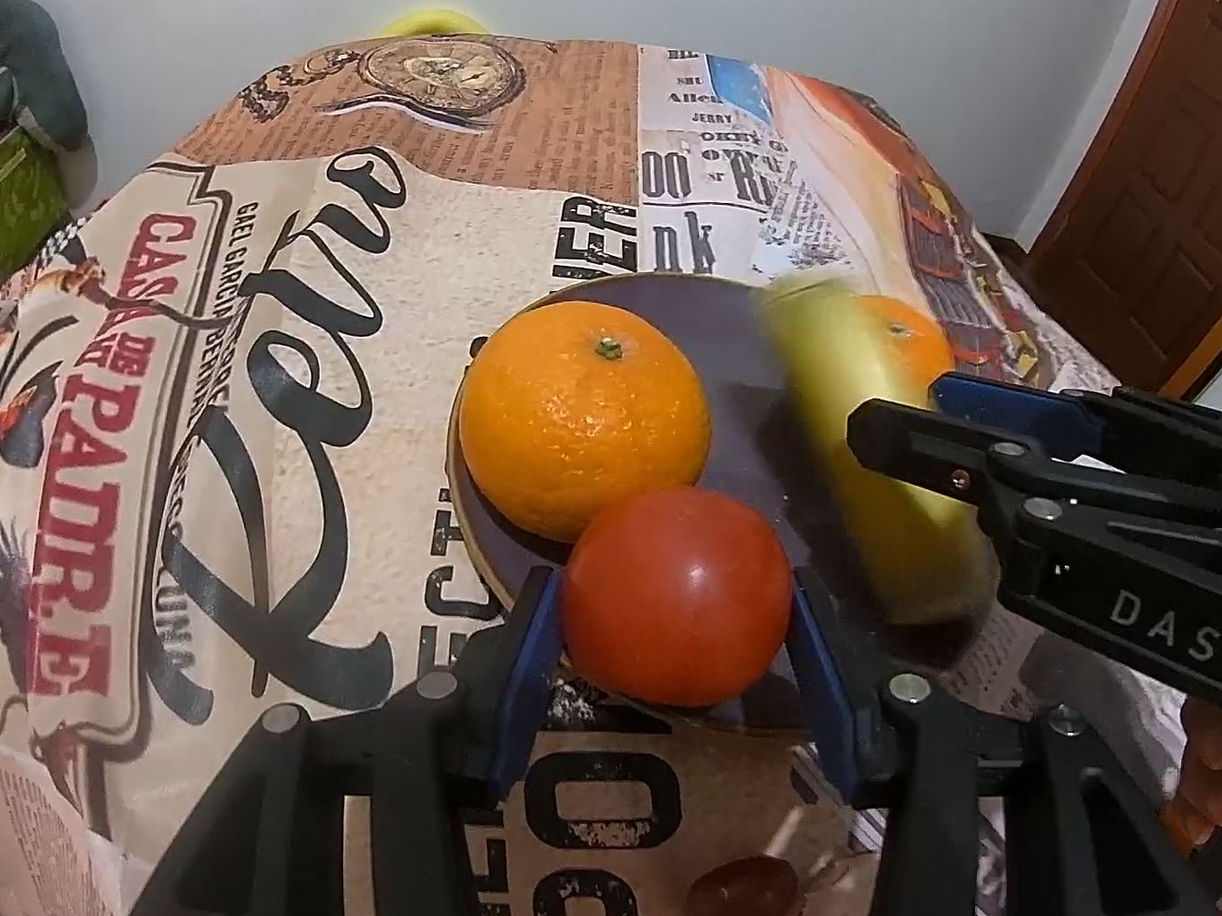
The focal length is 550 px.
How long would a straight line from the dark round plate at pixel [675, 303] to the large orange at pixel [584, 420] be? My estimate is 12.0 cm.
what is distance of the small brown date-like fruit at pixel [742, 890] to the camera The depth is 9.9 cm.
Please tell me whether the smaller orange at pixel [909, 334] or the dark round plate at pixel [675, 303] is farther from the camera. The dark round plate, I'd say.
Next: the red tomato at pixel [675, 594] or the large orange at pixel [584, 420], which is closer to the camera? The closer one is the red tomato.
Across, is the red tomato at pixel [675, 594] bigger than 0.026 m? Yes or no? yes
